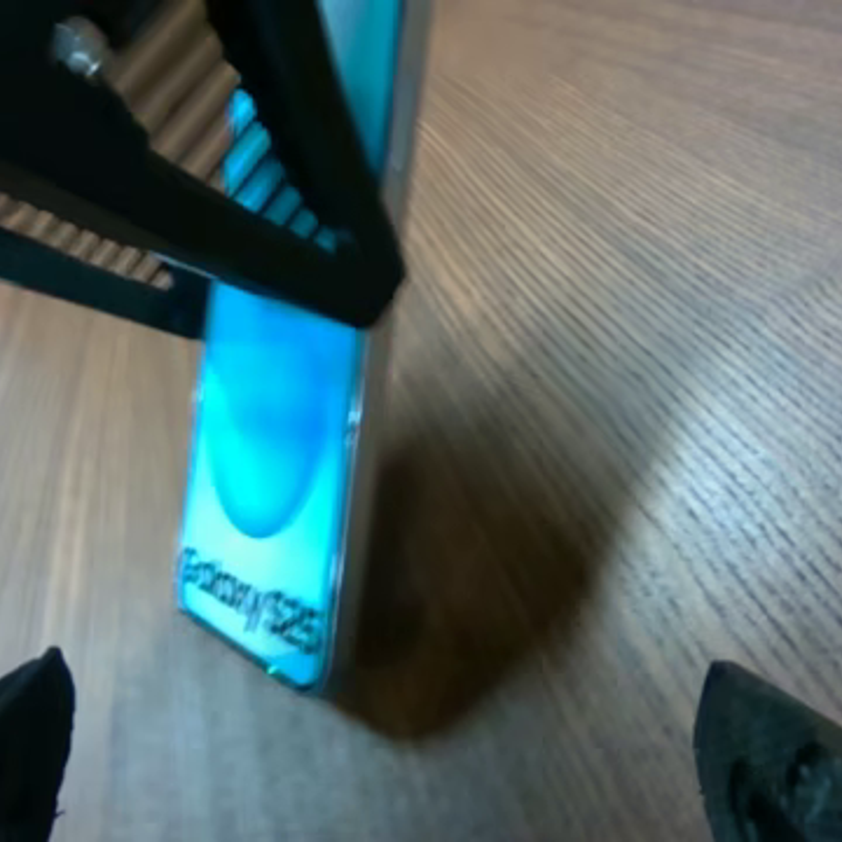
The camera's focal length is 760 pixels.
The gripper is lined up with the phone at (x=291, y=366) once it moves 2.0 centimetres left and 1.7 centimetres up.
The forward offset of the phone at (x=291, y=366) from the gripper's fingertips along the gripper's axis is 7.4 centimetres.
